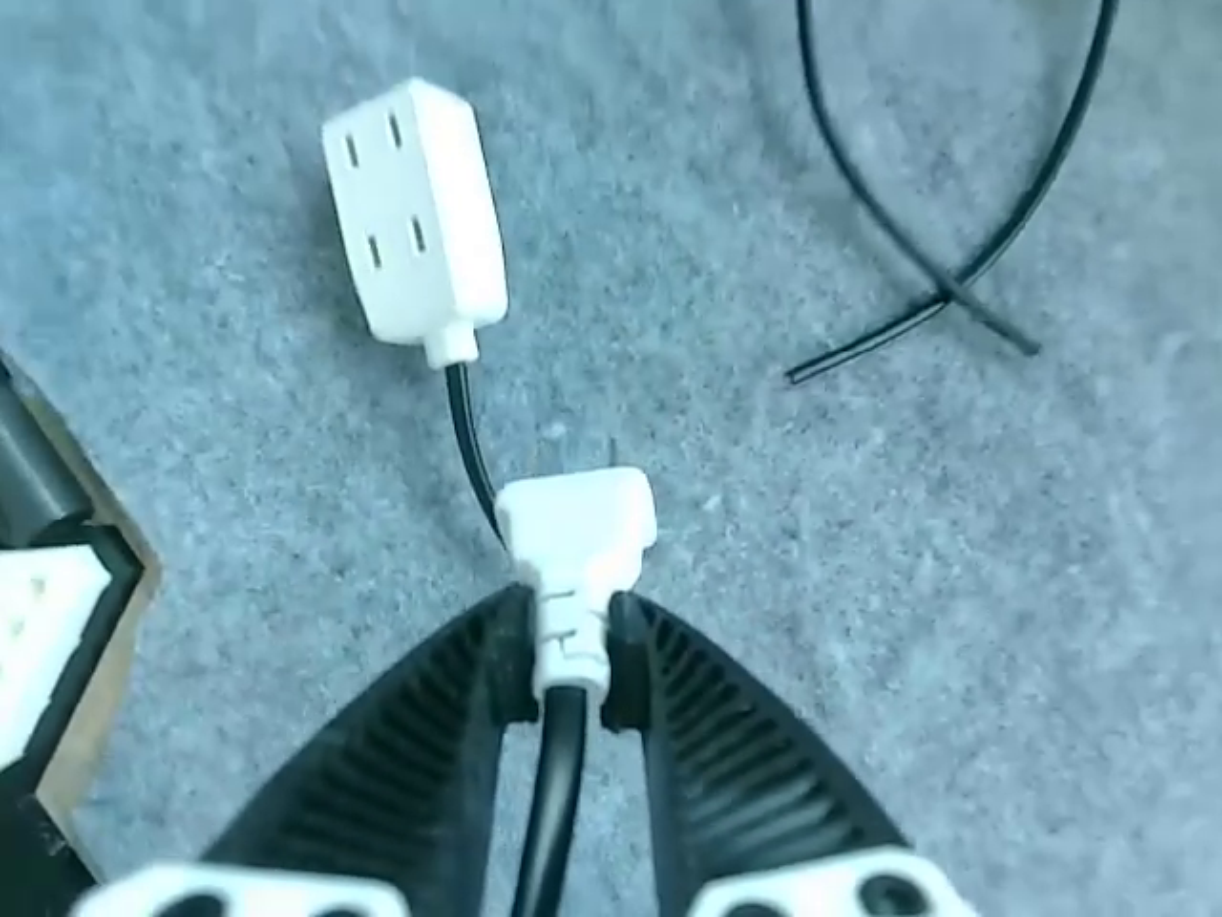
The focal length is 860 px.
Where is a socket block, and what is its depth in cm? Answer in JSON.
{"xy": [411, 213], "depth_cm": 18.4}
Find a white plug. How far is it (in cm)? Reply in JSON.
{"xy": [575, 537], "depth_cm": 13.1}
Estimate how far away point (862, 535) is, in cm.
21.2
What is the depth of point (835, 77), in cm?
21.0
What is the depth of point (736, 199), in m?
0.209
